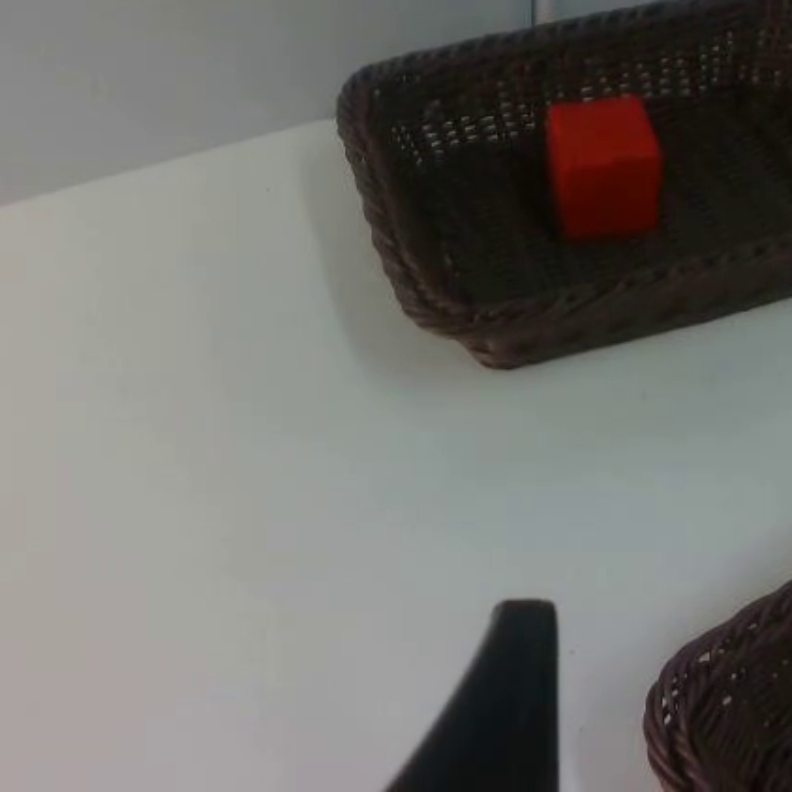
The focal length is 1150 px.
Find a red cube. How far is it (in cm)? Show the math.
Location: (605, 154)
Opposite edges: (598, 101), (614, 235)
Apparent size = sqrt((614 - 598)^2 + (235 - 101)^2) = 135 px
Physical size: about 6.8 cm
Distance from the camera = focal length * physical size / apparent size = 1150 * 6.8 / 135 = 57.9 cm
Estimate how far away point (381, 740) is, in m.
0.462
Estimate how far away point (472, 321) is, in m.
0.502
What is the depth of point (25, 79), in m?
0.591
